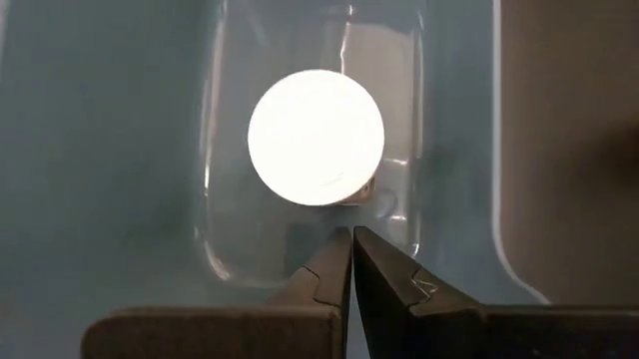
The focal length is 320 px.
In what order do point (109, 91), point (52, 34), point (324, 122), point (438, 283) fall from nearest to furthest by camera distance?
point (438, 283), point (324, 122), point (52, 34), point (109, 91)

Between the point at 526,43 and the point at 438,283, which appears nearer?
the point at 438,283

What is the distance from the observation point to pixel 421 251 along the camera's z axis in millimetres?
199

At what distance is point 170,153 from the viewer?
198 millimetres

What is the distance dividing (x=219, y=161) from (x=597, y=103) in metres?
0.250

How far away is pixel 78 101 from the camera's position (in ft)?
0.456

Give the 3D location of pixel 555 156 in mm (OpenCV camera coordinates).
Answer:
(148, -17, 204)

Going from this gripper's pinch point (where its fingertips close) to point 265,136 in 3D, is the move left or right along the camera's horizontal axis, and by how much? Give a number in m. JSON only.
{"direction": "left", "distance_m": 0.029}

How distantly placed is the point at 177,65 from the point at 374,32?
0.132 meters

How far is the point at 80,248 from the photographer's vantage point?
0.139 m

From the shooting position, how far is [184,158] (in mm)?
210

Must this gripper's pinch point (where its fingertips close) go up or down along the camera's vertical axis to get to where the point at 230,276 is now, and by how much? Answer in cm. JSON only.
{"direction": "down", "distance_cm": 4.3}

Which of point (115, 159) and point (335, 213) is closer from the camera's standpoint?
point (115, 159)

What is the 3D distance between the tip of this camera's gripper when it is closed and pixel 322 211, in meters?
0.103

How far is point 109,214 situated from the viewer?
6.03 inches

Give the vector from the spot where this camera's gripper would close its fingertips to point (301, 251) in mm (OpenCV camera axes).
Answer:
(-24, 26, 102)

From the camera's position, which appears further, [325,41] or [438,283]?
[325,41]

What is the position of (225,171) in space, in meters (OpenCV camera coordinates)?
(-0.066, -0.008, 0.221)

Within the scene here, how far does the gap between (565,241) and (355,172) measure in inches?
6.76

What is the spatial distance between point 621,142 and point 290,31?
22.6 centimetres

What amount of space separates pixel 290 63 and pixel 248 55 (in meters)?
0.031

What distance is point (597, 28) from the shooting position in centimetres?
20.8

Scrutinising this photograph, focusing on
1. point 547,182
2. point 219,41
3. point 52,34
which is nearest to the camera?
point 52,34

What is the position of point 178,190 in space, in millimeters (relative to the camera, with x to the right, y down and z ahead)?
(-92, 5, 205)

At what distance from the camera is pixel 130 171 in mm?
166

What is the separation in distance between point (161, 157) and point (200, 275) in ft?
0.256

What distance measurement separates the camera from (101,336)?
0.035 m
